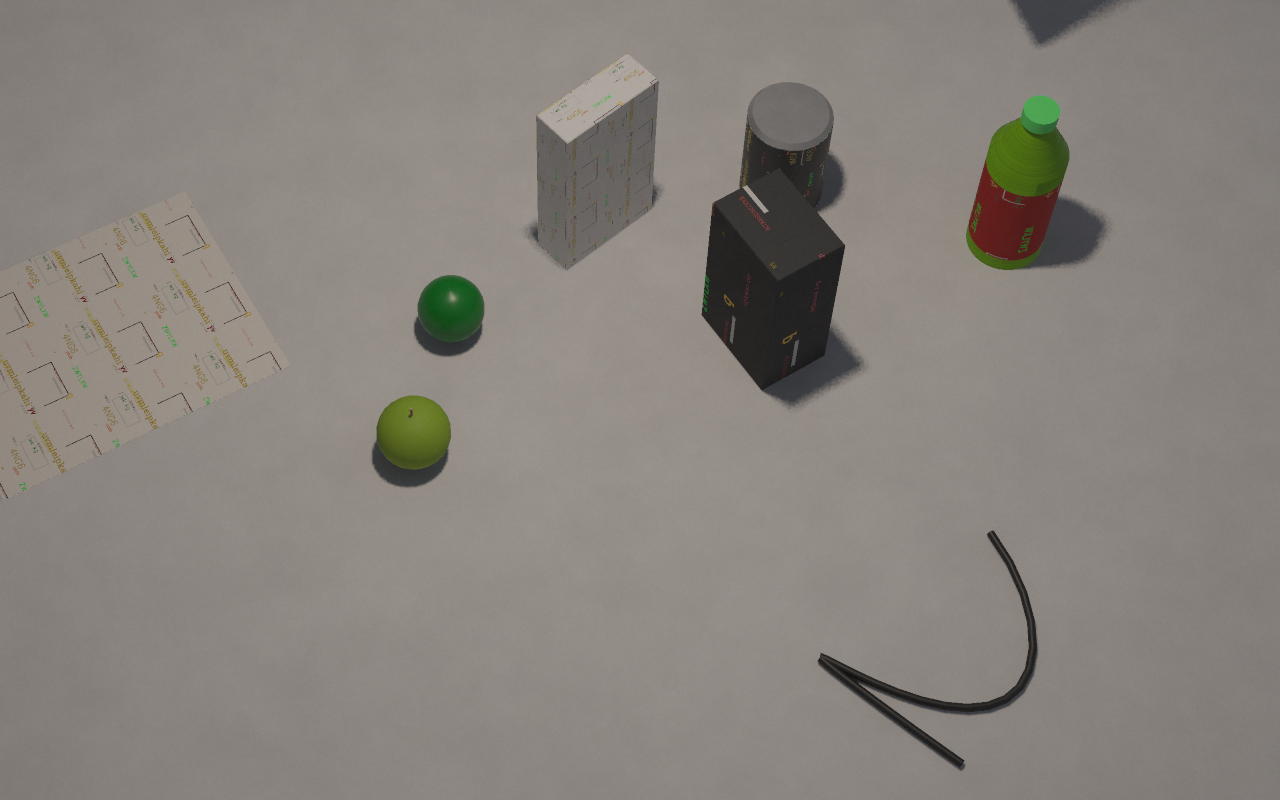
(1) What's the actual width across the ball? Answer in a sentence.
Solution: The span of the ball from edge to edge is 0.2 ft.
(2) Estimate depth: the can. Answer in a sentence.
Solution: From the lens, the can is about 6.1 ft away.
